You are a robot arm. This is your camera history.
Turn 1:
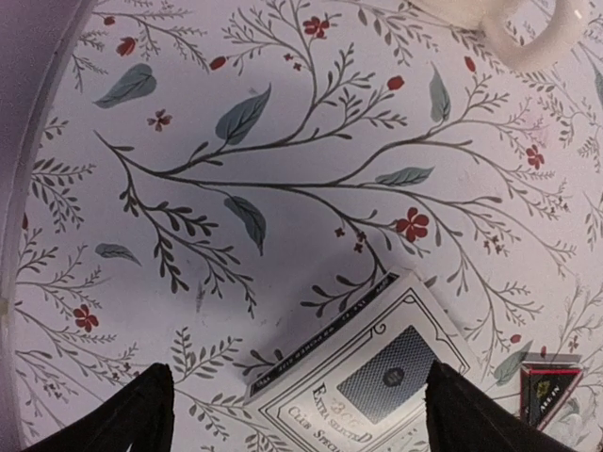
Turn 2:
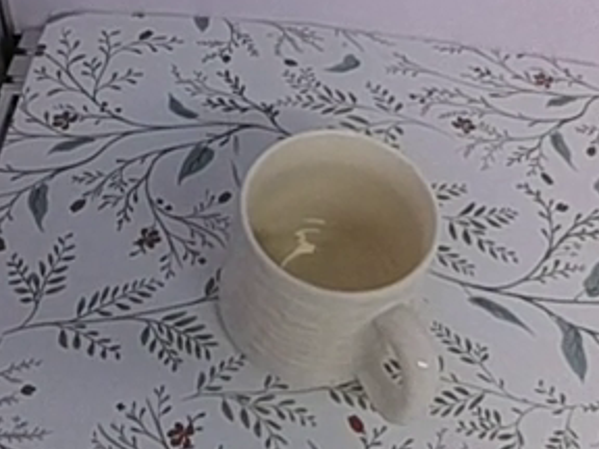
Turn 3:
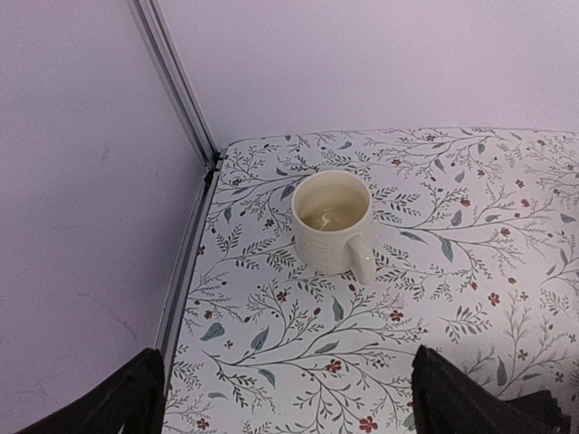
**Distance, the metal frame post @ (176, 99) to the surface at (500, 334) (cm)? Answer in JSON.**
{"result_cm": 57.3}

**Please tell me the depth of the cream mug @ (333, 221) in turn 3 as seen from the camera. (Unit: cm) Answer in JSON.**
{"result_cm": 39.7}

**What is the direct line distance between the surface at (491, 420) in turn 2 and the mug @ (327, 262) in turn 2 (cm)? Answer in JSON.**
{"result_cm": 11.9}

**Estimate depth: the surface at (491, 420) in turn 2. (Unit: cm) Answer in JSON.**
{"result_cm": 34.6}

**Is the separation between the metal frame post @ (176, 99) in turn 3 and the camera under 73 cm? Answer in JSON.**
{"result": true}

